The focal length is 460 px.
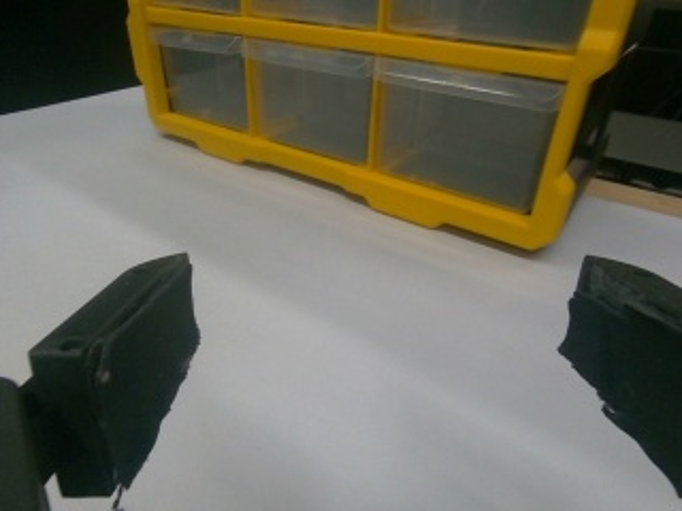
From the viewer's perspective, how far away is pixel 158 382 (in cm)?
7.9

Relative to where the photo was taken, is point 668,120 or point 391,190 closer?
point 391,190

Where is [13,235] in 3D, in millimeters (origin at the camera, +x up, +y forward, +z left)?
(14, 304, 218)

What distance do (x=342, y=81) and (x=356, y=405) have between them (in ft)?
0.746

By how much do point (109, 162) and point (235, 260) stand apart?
20.9cm

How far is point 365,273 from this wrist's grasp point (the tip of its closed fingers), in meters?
0.166

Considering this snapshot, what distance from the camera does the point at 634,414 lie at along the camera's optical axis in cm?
7.9

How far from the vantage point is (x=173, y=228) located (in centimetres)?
31.7

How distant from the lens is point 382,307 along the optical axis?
25.2cm

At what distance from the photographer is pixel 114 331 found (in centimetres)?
6.7

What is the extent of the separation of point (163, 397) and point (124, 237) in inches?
9.94

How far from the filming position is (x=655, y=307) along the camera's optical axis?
74 millimetres

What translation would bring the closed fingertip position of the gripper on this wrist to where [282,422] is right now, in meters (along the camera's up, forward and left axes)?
(-0.062, 0.076, 0.031)

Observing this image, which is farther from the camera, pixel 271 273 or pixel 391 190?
pixel 391 190

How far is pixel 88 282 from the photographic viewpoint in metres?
0.264

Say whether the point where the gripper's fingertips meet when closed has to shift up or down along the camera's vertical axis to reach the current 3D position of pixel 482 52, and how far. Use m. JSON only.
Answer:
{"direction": "up", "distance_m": 0.121}

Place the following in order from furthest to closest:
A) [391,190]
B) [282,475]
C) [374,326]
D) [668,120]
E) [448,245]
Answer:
[668,120], [391,190], [448,245], [374,326], [282,475]

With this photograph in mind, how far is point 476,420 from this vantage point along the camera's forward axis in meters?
0.192

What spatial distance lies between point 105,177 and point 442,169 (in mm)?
274

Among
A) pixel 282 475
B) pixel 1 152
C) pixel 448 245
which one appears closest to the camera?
pixel 282 475

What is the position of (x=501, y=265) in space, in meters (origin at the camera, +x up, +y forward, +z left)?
(-0.006, 0.289, -0.100)

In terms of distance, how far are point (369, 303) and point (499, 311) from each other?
70 mm

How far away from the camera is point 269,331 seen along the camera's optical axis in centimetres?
23.3

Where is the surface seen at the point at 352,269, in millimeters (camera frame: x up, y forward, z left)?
(-8, 282, -7)

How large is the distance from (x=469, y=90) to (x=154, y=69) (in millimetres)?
310

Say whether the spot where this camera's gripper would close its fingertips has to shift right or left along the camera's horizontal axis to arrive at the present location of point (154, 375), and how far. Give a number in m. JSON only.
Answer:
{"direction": "left", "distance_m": 0.039}

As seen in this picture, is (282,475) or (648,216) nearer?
(282,475)
